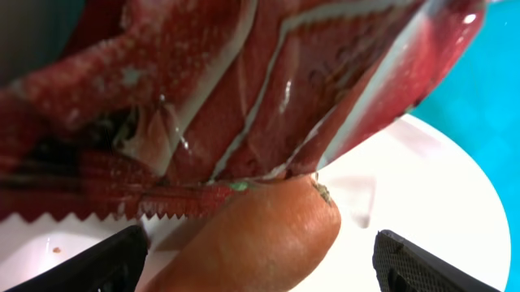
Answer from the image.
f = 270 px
Operator: Is the carrot left or right of the gripper, and by how much?
Robot: Right 1 mm
